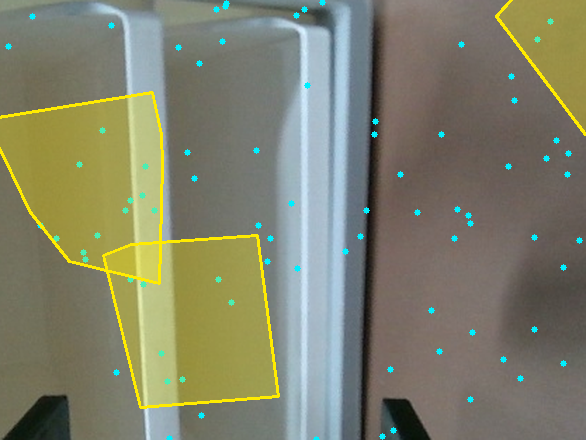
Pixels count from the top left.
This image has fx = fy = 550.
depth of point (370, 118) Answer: Close to 220 mm.
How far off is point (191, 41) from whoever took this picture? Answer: About 227 mm.
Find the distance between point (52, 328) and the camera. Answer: 463 mm or so.
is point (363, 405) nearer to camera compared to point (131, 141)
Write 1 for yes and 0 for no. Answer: 0
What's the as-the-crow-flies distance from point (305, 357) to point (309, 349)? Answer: Roughly 5 mm in a straight line.
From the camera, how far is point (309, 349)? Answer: Close to 230 mm.
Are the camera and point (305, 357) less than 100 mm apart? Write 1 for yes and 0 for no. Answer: 0
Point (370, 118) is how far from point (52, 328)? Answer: They're about 368 mm apart.
